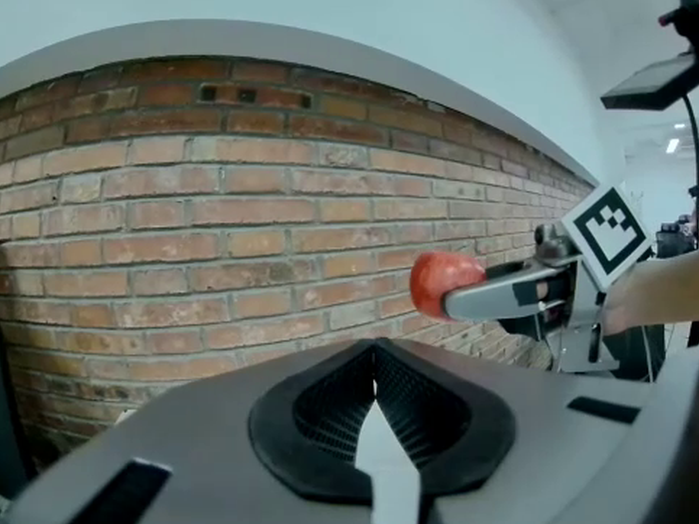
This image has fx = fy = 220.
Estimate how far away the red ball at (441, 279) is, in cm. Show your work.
True span ≈ 6.8 cm
Edge pixels: (416, 309), (463, 255)
Span in the image = √((463 − 416)² + (309 − 255)²) = 72 px
Distance from the camera = focal length × true span / span in the image = 220 × 6.8 / 72 = 20.8 cm
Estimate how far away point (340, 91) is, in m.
0.43
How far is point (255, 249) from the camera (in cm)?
37.3
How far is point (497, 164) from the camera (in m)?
0.70
